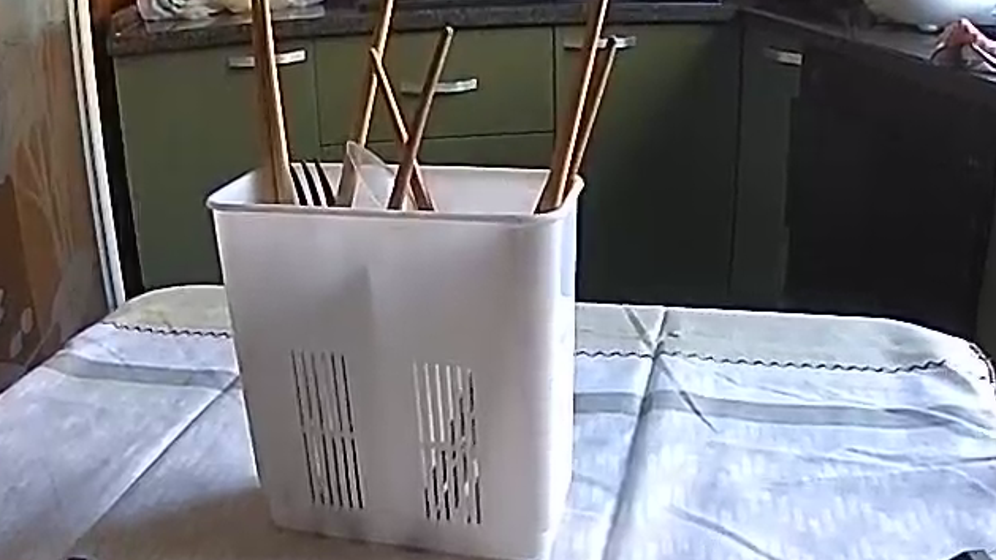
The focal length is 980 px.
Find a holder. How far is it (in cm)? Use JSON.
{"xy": [404, 355], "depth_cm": 37.6}
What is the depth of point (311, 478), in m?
0.412
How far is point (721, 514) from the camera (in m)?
0.436
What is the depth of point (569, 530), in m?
0.431
